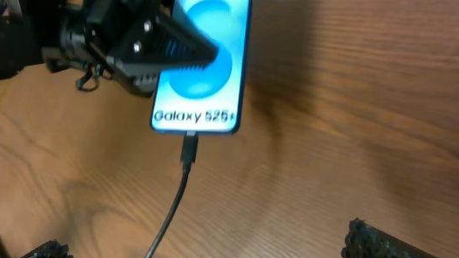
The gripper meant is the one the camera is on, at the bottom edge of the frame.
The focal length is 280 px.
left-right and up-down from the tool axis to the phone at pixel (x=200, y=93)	right: 0.3 cm; up: 2.1 cm
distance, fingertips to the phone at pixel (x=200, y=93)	15.7 cm
